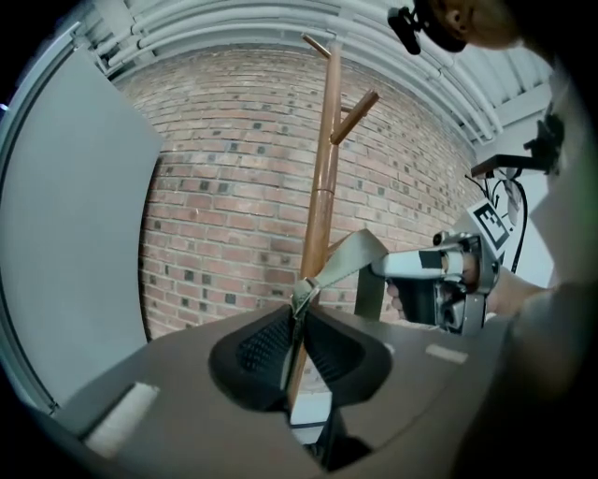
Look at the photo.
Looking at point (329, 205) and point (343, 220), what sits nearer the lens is point (329, 205).
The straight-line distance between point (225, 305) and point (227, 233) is 27.6 centimetres.
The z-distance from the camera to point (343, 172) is 53.3 centimetres.
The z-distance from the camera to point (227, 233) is 47.6 centimetres.
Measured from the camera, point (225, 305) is 47.5 centimetres away.
